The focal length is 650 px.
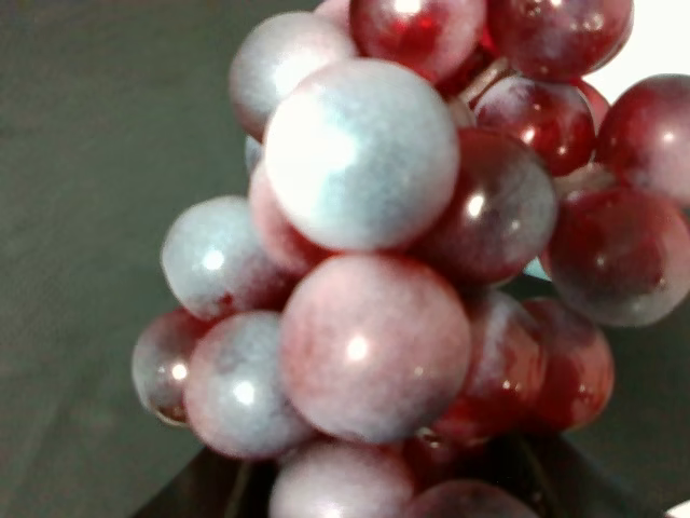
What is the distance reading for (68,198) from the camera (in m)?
0.33

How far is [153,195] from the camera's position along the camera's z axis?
0.33 metres

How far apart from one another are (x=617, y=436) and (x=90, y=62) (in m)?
0.35

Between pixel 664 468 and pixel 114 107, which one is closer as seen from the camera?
pixel 114 107

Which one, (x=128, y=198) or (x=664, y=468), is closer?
(x=128, y=198)

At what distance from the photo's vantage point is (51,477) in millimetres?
338

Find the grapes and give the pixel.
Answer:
[376,269]

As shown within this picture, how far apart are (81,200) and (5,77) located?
0.07 meters

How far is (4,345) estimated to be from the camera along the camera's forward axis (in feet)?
1.08

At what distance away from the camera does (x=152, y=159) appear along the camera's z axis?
0.33 meters

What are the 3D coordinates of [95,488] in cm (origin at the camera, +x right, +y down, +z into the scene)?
(-13.2, 11.6, 34.1)

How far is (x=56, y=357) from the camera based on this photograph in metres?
0.33

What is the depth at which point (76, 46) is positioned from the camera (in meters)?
0.32

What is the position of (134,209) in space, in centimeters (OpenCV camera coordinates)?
(-11.0, -2.7, 33.4)

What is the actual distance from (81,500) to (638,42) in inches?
13.38

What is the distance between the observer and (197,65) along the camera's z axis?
0.33 m

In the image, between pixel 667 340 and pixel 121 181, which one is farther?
pixel 667 340

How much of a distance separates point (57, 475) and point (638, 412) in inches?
12.57
